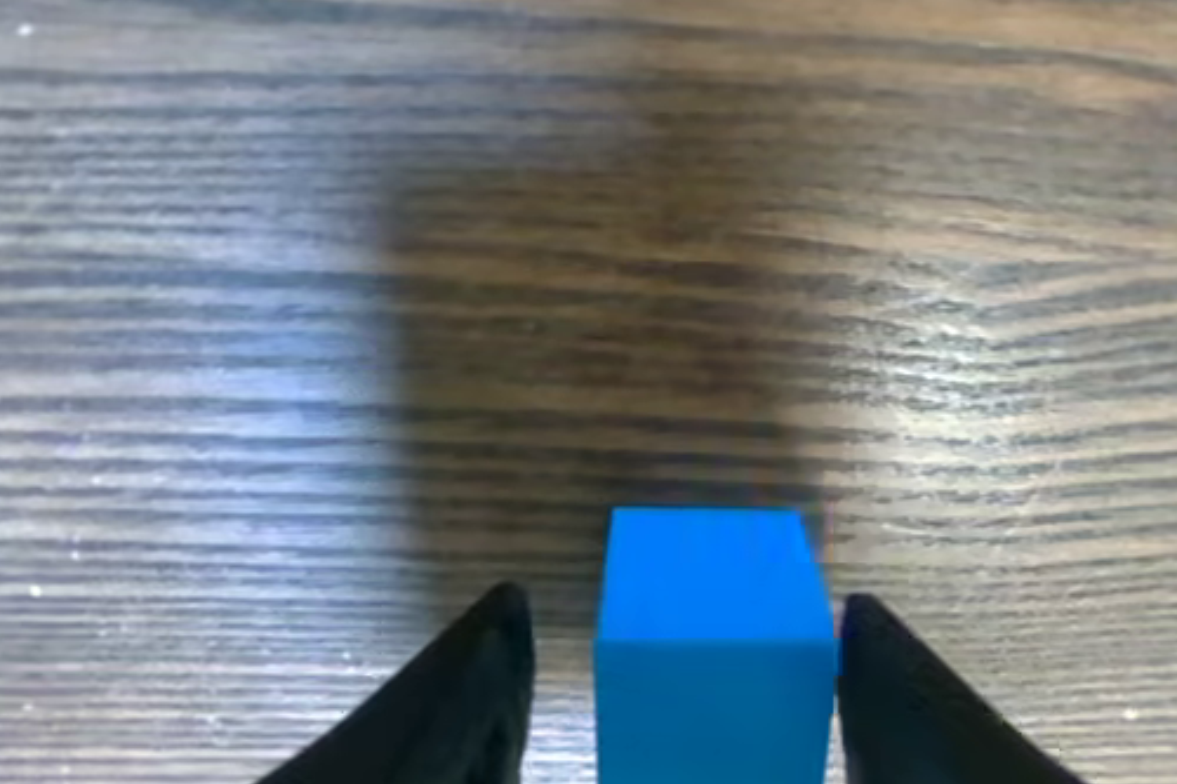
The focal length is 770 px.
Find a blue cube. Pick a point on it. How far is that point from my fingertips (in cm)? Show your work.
Where the fingertips would meet: pixel (681, 628), depth ~ 9.9 cm
Blue cube: pixel (716, 655), depth ~ 7.8 cm
Ahead = object depth - fingertip depth = 7.8 - 9.9 = -2.1 cm
Right of the fingertips ~ 0.4 cm
Down from the fingertips ~ -0.4 cm
Distance = sqrt(ahead**2 + right**2 + down**2) = sqrt((-2.1)**2 + 0.4**2 + (-0.4)**2) = 2.2 cm
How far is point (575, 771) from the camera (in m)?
0.063
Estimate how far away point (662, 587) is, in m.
0.086
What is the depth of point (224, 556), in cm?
10.4
